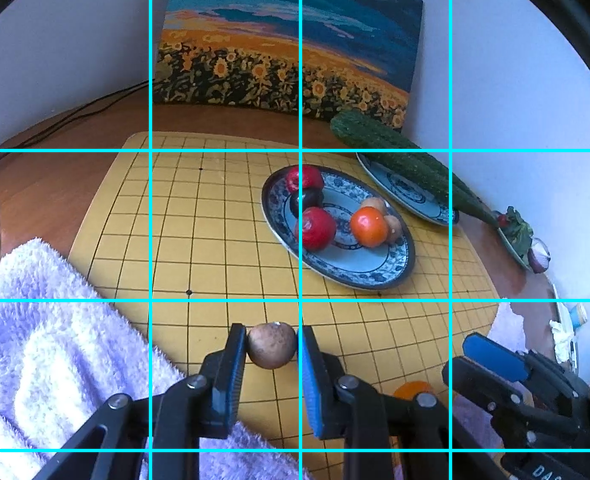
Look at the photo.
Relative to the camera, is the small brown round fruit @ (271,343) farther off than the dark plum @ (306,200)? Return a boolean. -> False
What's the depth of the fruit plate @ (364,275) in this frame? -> 20 cm
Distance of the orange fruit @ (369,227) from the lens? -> 21 cm
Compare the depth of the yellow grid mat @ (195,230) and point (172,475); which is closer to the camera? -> Point (172,475)
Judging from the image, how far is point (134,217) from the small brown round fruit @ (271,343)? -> 14 cm
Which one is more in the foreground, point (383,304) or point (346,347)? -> Point (346,347)
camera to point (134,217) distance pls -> 17 cm
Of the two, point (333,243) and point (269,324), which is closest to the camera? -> Point (269,324)
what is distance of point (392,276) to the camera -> 20 cm
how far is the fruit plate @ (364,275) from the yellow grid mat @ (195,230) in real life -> 13 cm
